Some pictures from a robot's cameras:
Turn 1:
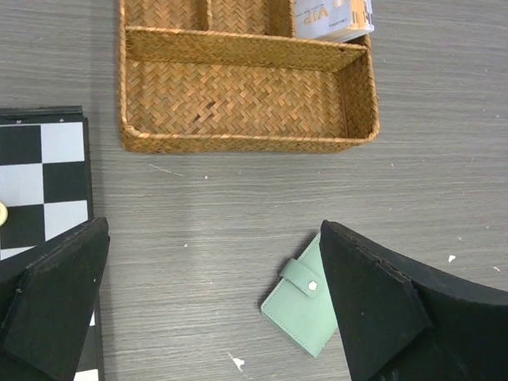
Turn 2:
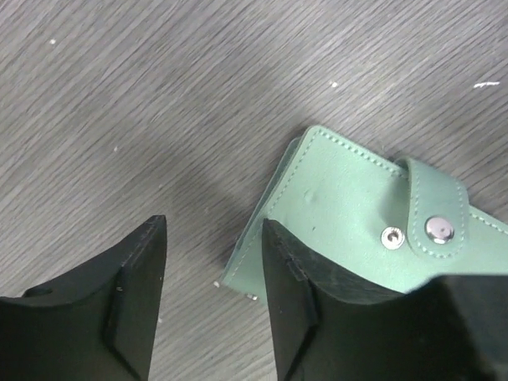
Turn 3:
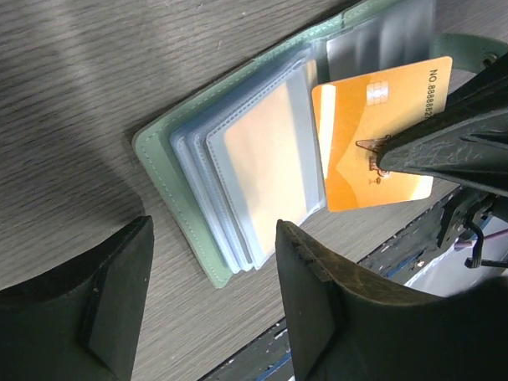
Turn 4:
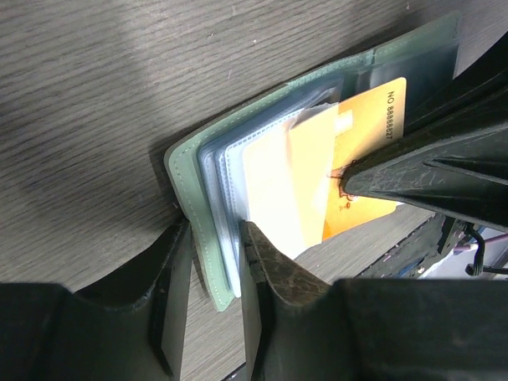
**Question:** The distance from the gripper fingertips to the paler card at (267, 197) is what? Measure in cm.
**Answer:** 2.7

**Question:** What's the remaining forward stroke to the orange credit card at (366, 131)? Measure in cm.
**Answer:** 3.5

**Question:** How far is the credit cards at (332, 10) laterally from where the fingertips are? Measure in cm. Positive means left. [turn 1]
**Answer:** -12.1

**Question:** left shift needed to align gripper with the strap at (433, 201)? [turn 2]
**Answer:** no

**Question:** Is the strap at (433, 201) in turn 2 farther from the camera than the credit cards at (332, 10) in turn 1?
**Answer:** no

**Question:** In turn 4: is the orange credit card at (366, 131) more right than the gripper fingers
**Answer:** yes

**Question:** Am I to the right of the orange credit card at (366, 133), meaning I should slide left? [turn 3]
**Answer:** no

